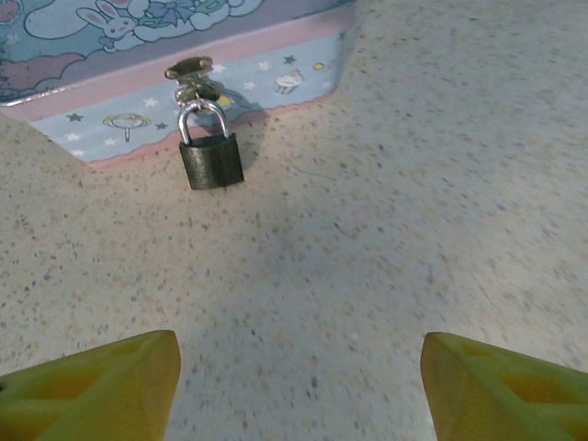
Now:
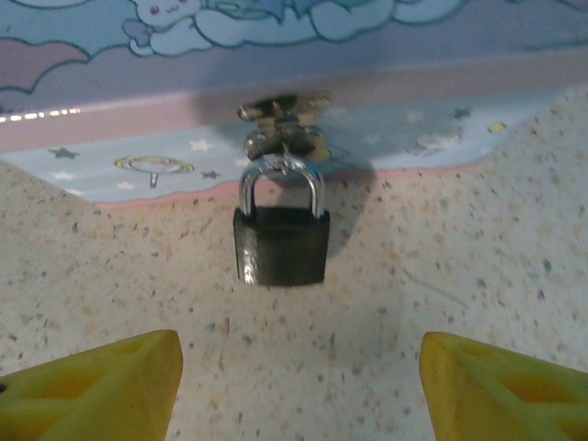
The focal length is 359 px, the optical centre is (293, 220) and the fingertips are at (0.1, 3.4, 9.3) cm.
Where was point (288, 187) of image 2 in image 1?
[215, 133]
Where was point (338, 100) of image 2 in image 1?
[215, 61]
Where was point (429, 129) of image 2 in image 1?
[279, 73]
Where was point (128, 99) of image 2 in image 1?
[108, 74]
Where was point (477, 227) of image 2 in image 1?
[335, 133]
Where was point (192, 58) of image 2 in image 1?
[136, 50]
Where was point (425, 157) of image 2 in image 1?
[289, 94]
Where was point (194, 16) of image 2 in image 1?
[133, 30]
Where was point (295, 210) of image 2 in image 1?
[215, 136]
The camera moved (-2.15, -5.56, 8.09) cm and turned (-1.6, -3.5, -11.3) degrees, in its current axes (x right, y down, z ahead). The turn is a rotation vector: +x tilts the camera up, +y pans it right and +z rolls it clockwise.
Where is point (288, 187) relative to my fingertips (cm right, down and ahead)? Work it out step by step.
Match in image 1: (215, 133)
Lens distortion: small
Corrected for the turn = (215, 133) rotated by (1.6, 3.5, 11.3) degrees = (256, 112)
Parallax in y = 112 - 187 = -75 px
Pixels from centre = 112 - 220 = -108 px
Depth = (focal length * move down - pixels from centre * move ahead) / parallax = (359 * (-5.56) - (-108) * 8.09) / (-75) = (-1996.04 - (-873.72)) / (-75) = -1122.32 / (-75) = 15.0 cm
Right of the camera = (x - centre x) * depth / focal length = (288 - 293) * 15.0 / 359 = -0.2 cm
Down from the camera = (y - centre y) * depth / focal length = (187 - 220) * 15.0 / 359 = -1.4 cm
From the fingertips = (right, down, depth) - fingertips = (-0.2, -1.4, 15.0) - (0.1, 3.4, 9.3) = (-0.3, -4.8, 5.7) cm
Between the fingers? no
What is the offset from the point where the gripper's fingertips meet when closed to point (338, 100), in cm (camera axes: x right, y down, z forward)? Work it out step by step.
Match in image 1: (215, 61)
Lens distortion: small
Corrected for the turn = (215, 61) rotated by (1.6, 3.5, 11.3) degrees = (270, 40)
Parallax in x = 270 - 338 = -68 px
Pixels from centre = 270 - 293 = -23 px
Depth = (focal length * move right - pixels from centre * move ahead) / parallax = (359 * (-2.15) - (-23) * 8.09) / (-68) = (-771.85 - (-186.07)) / (-68) = -585.78 / (-68) = 8.6 cm
Right of the camera = (x - centre x) * depth / focal length = (338 - 293) * 8.6 / 359 = 1.1 cm
Down from the camera = (y - centre y) * depth / focal length = (100 - 220) * 8.6 / 359 = -2.9 cm
From the fingertips = (right, down, depth) - fingertips = (1.1, -2.9, 8.6) - (0.1, 3.4, 9.3) = (1.0, -6.3, -0.7) cm
Between the fingers? no
